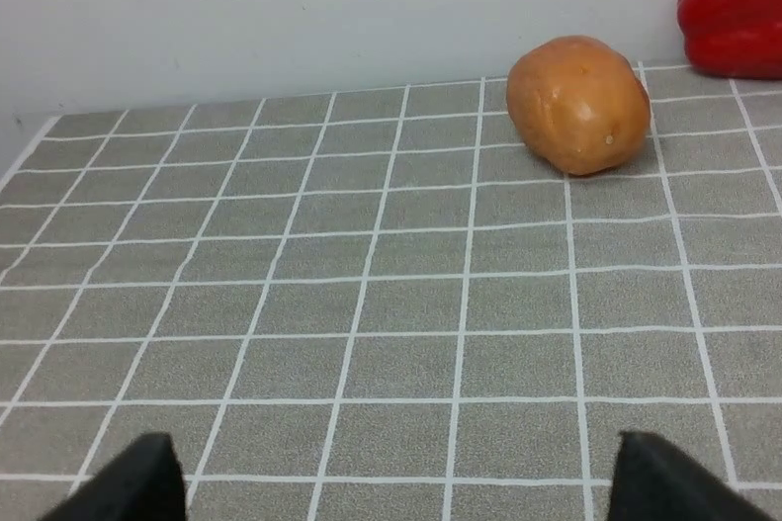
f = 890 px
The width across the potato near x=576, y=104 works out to 62 mm.
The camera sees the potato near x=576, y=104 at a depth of 426 mm.
